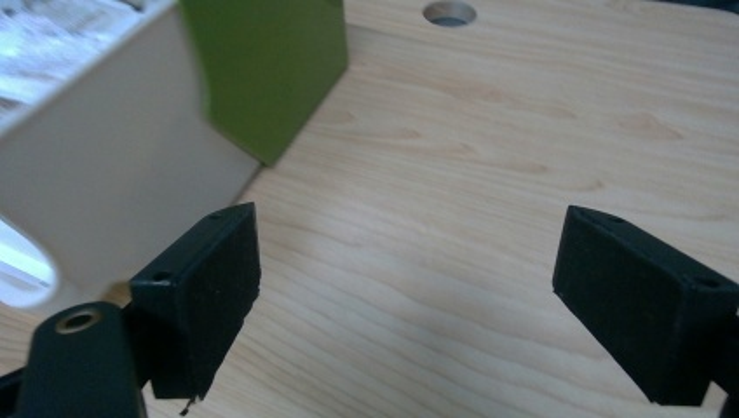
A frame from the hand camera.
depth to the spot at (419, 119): 27.0 centimetres
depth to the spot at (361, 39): 33.4 centimetres
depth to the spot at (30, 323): 19.0 centimetres
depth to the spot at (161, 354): 6.5 centimetres
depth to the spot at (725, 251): 20.2 centimetres
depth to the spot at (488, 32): 33.4 centimetres
